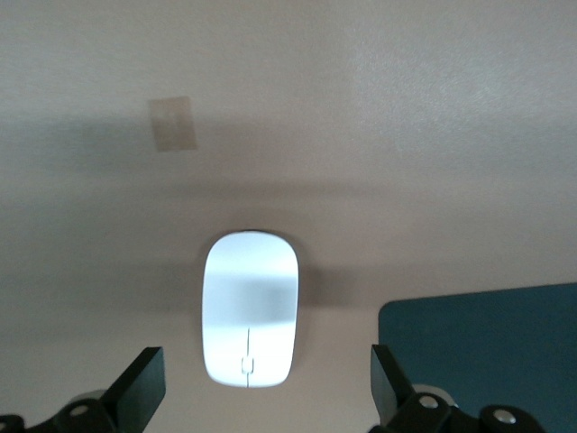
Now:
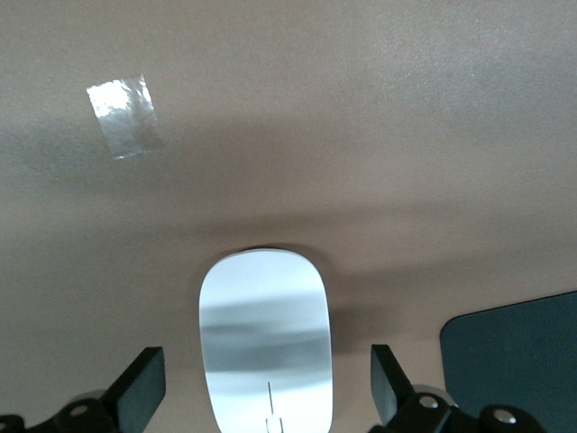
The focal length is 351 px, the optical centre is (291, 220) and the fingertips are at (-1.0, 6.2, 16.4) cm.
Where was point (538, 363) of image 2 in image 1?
[448, 344]
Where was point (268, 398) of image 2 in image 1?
[246, 340]
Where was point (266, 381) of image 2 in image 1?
[247, 327]
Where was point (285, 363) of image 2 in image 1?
[263, 317]
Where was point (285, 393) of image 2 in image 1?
[259, 339]
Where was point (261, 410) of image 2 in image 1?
[239, 350]
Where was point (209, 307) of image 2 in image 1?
[213, 272]
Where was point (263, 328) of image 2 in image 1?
[251, 290]
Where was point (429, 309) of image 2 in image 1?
[373, 293]
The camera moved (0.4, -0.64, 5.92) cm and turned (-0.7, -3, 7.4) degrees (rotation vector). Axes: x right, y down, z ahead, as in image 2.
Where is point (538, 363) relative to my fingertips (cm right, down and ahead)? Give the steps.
In image 1: (448, 344)
Lens distortion: small
Without the rotation = (448, 344) rotated by (0.7, 3, -7.4) degrees = (485, 320)
Disparity in x = 485 - 538 = -53 px
Pixels from centre = 485 - 291 = 194 px
Depth = (focal length * move right - pixels from centre * move ahead) / disparity = (351 * 0.4 - 194 * 5.92) / (-53) = (140.4 - 1148.48) / (-53) = -1008.08 / (-53) = 19.0 cm
Right of the camera: about 13.5 cm
Down from the camera: about 7.9 cm
Offset = (right, down, depth) - fingertips = (13.5, 7.9, 19.0) - (-1.0, 6.2, 16.4) = (14.5, 1.7, 2.6) cm
If I closed now, would that point be between the fingertips? no
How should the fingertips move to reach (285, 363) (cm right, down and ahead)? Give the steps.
In image 1: (263, 317)
Lens distortion: small
Without the rotation = (263, 317) rotated by (0.7, 3, -7.4) degrees = (294, 314)
Disparity in y = 314 - 363 = -49 px
Pixels from centre = 314 - 220 = 94 px
Depth = (focal length * move down - pixels from centre * move ahead) / disparity = (351 * (-0.64) - 94 * 5.92) / (-49) = (-224.64 - 556.48) / (-49) = -781.12 / (-49) = 15.9 cm
Right of the camera = (x - centre x) * depth / focal length = (285 - 291) * 15.9 / 351 = -0.3 cm
Down from the camera = (y - centre y) * depth / focal length = (363 - 220) * 15.9 / 351 = 6.5 cm
Offset = (right, down, depth) - fingertips = (-0.3, 6.5, 15.9) - (-1.0, 6.2, 16.4) = (0.7, 0.3, -0.5) cm
If I closed now, would that point be between the fingertips? yes
